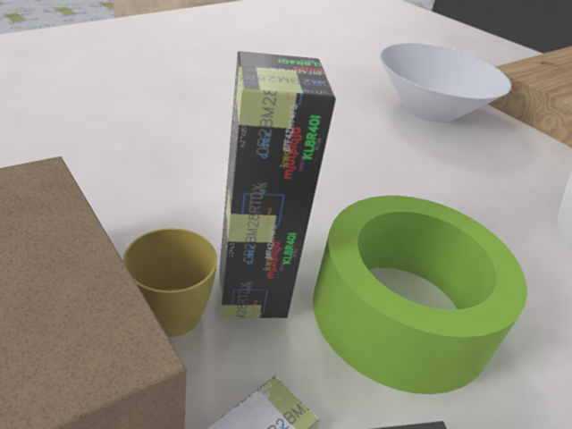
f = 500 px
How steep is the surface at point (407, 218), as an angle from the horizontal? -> About 90 deg
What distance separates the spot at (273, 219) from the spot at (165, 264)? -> About 8 cm
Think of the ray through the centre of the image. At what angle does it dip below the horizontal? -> About 38 deg
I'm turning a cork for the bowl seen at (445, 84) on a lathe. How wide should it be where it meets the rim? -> About 13 cm
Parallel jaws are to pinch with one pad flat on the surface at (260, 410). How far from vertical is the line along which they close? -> About 0 deg
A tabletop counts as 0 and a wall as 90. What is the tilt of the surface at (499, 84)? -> About 51 deg
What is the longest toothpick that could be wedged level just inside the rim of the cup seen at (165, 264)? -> About 4 cm
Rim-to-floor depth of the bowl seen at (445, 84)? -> About 4 cm
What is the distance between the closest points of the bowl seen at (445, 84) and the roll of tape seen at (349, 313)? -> About 18 cm
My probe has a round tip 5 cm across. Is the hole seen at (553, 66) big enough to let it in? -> No
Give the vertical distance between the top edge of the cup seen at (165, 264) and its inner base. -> About 4 cm
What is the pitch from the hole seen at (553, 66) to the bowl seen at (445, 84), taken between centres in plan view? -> About 17 cm
